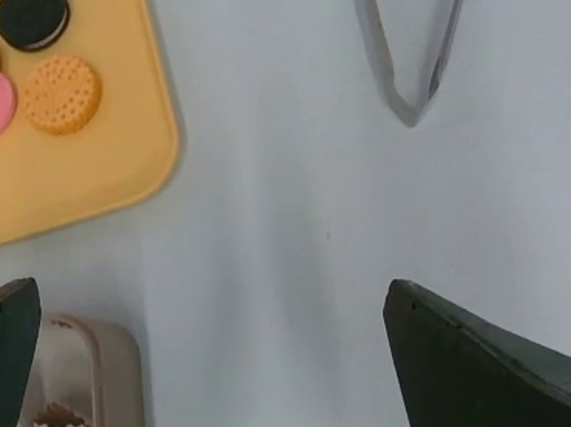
**Question:** Should a rope on the black cookie at (31, 11) be pulled leftwards to centre it in the frame?
**Answer:** No.

**Question:** After mirroring the image left-to-right, on which side of the gripper, right or left, would the orange cookie at (62, 88) sit?
**Answer:** Right.

**Question:** For the shortest reach from an image edge to the black cookie at (31, 11), should the arm enter from the left or right edge?
**Answer:** Left.

